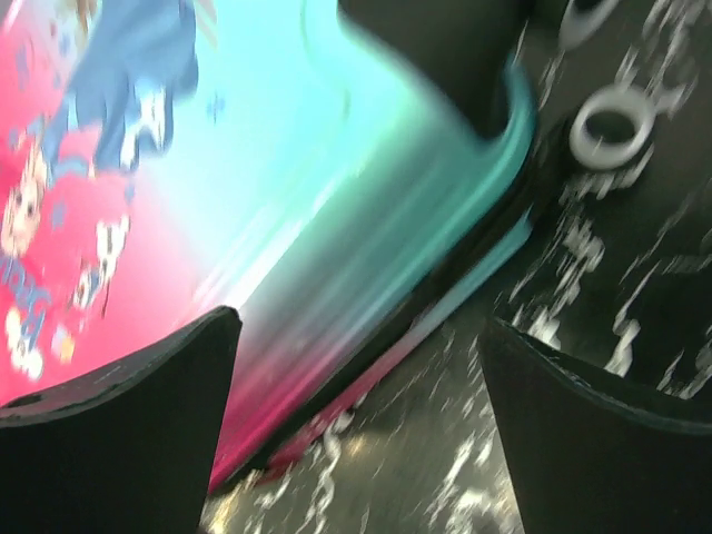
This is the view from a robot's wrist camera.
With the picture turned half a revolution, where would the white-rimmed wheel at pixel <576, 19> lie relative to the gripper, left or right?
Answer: left
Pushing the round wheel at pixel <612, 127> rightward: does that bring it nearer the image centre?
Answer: no
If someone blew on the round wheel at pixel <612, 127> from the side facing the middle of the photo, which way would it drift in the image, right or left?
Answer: right
